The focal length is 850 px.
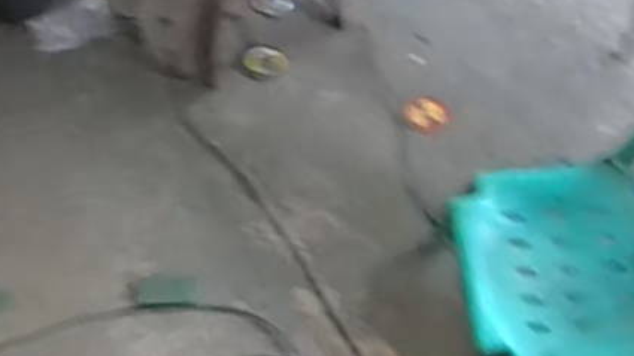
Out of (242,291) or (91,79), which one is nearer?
(242,291)

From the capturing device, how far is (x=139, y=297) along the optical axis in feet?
5.842

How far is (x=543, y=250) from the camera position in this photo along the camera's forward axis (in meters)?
1.528

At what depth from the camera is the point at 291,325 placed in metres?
1.754

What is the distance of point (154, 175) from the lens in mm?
1878

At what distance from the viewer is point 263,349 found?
1.735m

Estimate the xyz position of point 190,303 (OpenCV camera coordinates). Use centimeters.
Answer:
(-26.6, 26.2, 177.4)

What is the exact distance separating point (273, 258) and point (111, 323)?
366mm

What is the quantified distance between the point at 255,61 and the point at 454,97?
0.480m

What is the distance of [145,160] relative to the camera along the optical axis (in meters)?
1.891

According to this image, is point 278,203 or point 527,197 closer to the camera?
point 527,197

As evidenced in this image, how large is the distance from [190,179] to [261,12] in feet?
1.739

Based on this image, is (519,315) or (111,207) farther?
(111,207)

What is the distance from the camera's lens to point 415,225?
6.225 ft

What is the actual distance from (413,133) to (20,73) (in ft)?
3.058

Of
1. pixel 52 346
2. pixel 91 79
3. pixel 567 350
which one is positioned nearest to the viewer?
pixel 567 350

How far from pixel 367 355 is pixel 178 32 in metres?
0.881

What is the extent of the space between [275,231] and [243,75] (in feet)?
1.310

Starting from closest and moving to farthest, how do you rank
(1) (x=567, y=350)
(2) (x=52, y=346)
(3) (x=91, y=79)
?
(1) (x=567, y=350) < (2) (x=52, y=346) < (3) (x=91, y=79)

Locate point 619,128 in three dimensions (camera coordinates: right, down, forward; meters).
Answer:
(0.671, -0.110, 1.913)

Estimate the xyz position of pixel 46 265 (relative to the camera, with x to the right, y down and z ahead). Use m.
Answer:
(-0.576, 0.188, 1.790)

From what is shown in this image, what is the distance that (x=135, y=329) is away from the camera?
175.7 cm

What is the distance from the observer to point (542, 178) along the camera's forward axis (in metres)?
1.549
